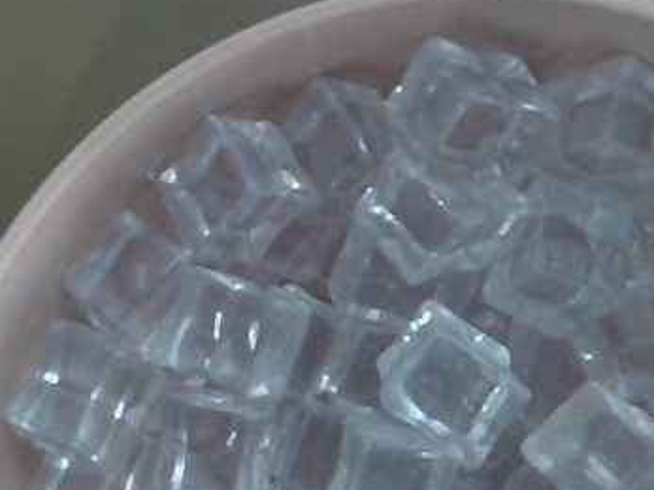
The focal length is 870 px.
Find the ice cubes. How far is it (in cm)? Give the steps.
Pixel: (423, 374)
Edge pixels: (392, 343), (508, 421)
Size in the image = sqrt((508 - 392)^2 + (421 - 343)^2) = 140 px
Physical size ≈ 2.7 cm
Depth = focal length * physical size / size in the image = 870 * 2.7 / 140 = 16.8 cm
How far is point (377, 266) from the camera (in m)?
0.176
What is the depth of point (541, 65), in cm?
16.2
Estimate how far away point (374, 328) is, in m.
0.175
